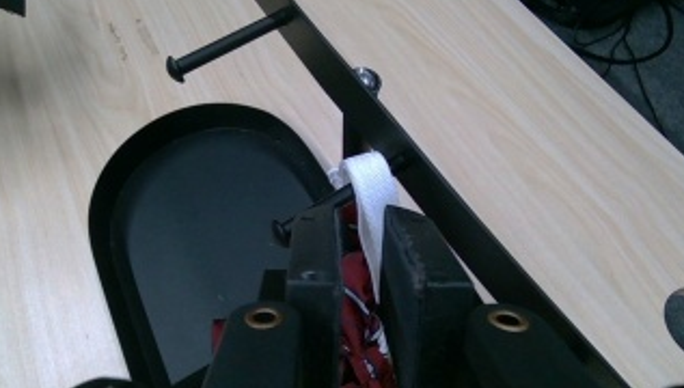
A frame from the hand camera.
The spot at pixel (44,384) lies at roughly eleven inches from the camera.
The spot at pixel (132,74) appears at a camera distance of fifteen inches.
The camera is separated from the spot at pixel (20,117) by fourteen inches.
